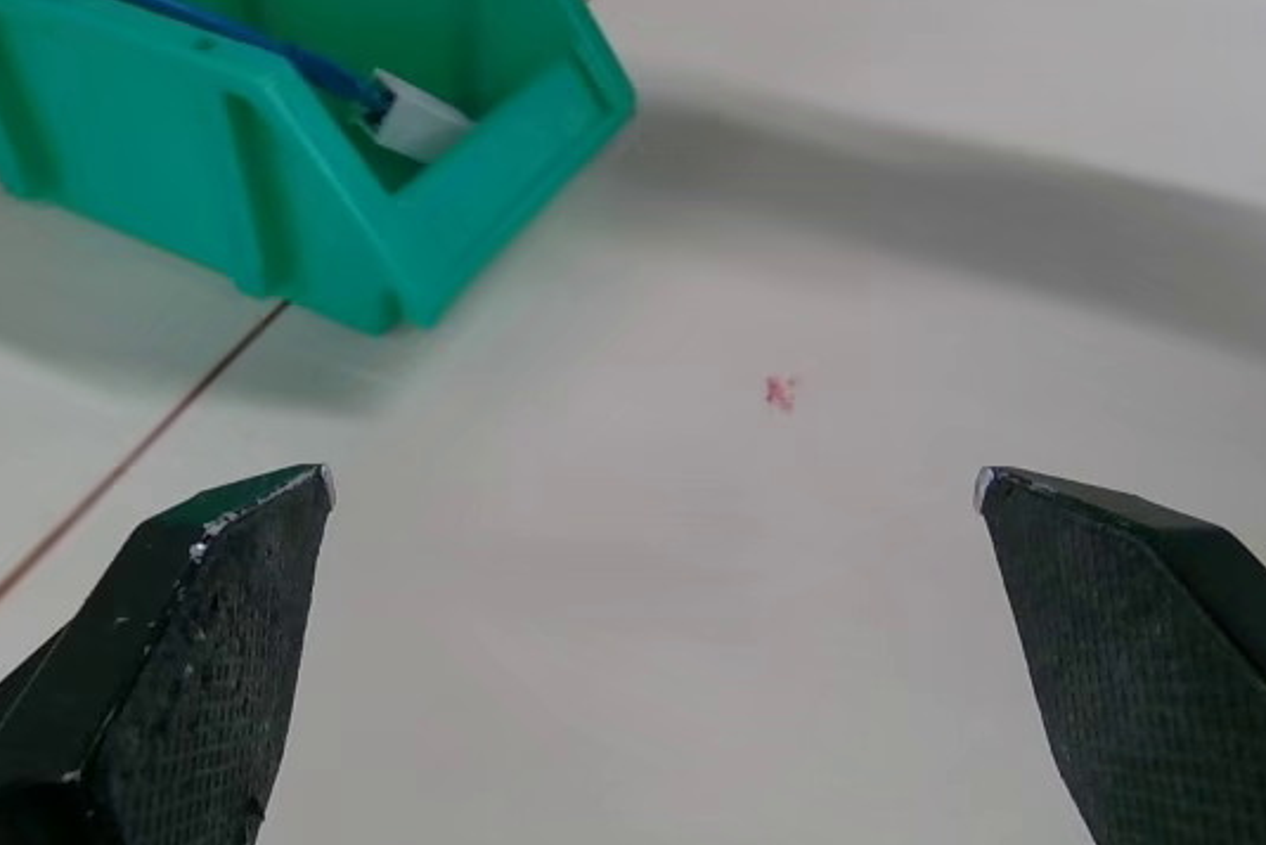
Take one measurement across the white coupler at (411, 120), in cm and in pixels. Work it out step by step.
Physical size ≈ 2.0 cm
Opposite edges: (395, 153), (425, 94)
Apparent size = √((425 - 395)² + (153 - 94)²) = 66 px
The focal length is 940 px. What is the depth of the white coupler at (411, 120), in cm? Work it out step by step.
Distance from the camera = focal length · physical size / apparent size = 940 · 2.0 / 66 = 28.5 cm
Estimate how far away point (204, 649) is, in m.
0.069
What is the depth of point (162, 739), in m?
0.063
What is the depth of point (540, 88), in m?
0.258
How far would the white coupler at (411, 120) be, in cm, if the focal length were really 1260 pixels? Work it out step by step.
Distance from the camera = focal length · physical size / apparent size = 1260 · 2.0 / 66 = 38.2 cm
